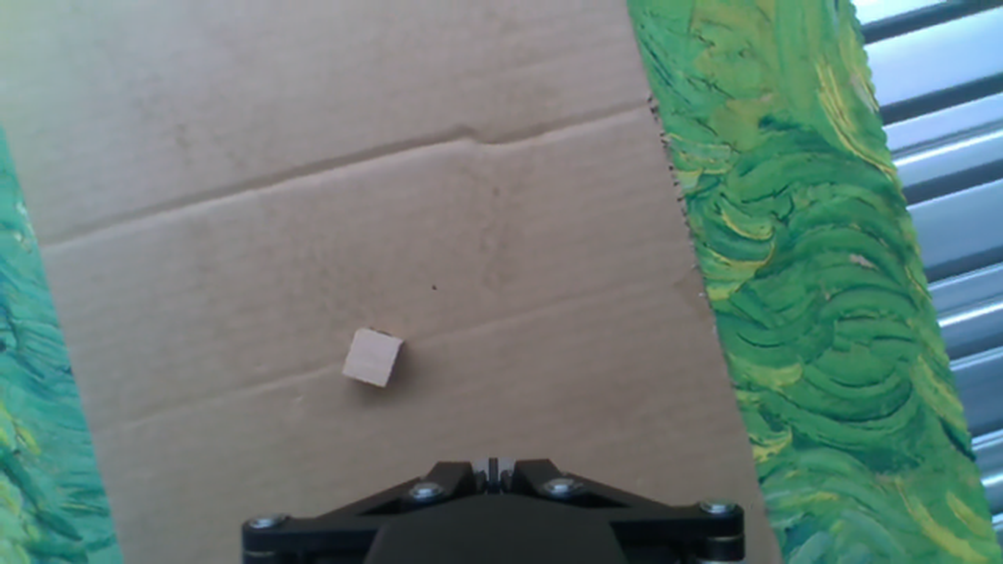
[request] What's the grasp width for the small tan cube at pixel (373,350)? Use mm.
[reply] 19 mm
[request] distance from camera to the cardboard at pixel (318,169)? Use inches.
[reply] 13 in
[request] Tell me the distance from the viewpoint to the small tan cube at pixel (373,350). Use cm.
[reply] 30 cm
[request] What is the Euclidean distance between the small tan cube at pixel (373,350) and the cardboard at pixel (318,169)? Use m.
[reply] 0.09 m
